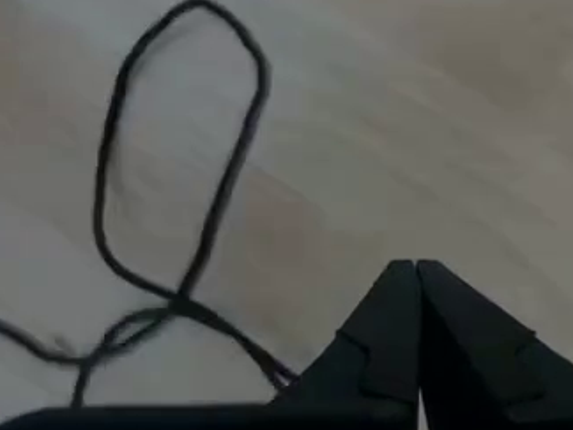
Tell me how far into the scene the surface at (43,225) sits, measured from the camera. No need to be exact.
About 0.15 m
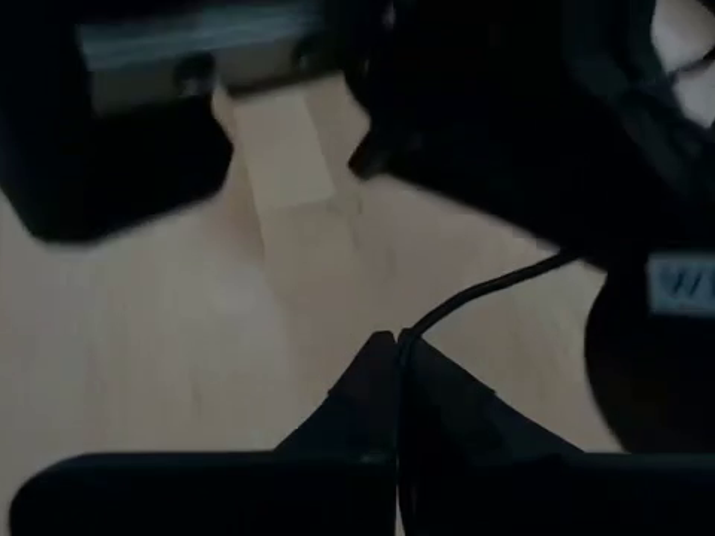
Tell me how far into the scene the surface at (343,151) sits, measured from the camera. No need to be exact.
About 0.27 m
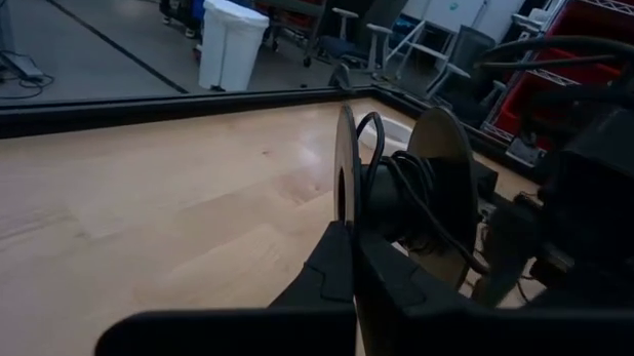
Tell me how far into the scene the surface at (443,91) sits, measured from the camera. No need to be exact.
About 3.00 m
